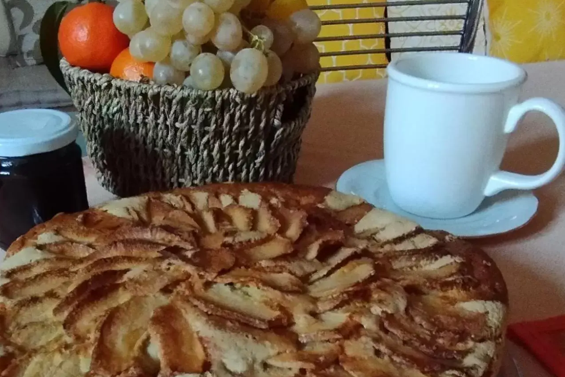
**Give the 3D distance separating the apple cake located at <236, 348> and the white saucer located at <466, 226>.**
24.2 cm.

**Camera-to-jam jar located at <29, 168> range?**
64.7 cm.

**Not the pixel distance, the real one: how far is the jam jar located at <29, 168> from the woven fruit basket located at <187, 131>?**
10.9 cm.

